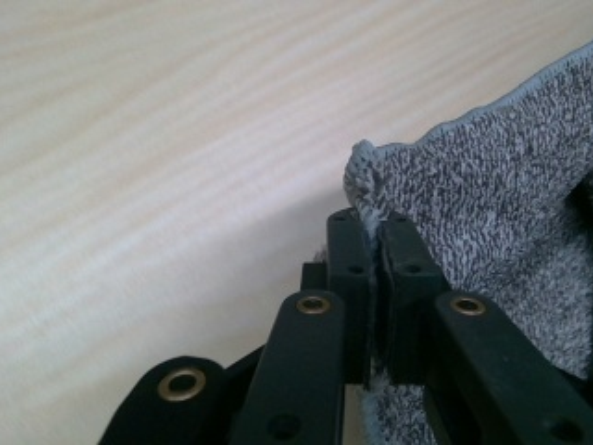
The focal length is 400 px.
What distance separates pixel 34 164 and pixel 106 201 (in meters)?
0.033

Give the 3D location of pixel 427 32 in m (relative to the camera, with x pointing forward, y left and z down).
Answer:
(0.229, -0.077, -0.112)

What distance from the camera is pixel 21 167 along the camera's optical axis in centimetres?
16.4

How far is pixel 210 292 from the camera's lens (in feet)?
0.486

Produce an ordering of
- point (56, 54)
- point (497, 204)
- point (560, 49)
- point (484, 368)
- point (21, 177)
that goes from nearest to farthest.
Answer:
1. point (484, 368)
2. point (497, 204)
3. point (21, 177)
4. point (56, 54)
5. point (560, 49)

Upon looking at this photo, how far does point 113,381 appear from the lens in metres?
0.133

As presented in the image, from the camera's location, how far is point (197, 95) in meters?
0.189

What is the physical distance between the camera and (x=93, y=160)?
168 millimetres

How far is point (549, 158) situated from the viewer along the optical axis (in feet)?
0.464

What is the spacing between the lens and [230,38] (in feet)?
0.685

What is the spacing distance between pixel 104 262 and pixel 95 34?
119 millimetres

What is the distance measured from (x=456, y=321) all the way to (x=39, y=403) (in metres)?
0.128

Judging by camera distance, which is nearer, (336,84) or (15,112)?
(15,112)

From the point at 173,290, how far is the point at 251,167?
6.0cm

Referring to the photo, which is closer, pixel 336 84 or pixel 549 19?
pixel 336 84

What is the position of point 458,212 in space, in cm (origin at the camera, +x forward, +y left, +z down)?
(13.2, -5.5, -0.3)

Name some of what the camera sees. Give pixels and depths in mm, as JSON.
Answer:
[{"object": "towel", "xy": [540, 186], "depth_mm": 143}]

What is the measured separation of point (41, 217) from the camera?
6.11 inches
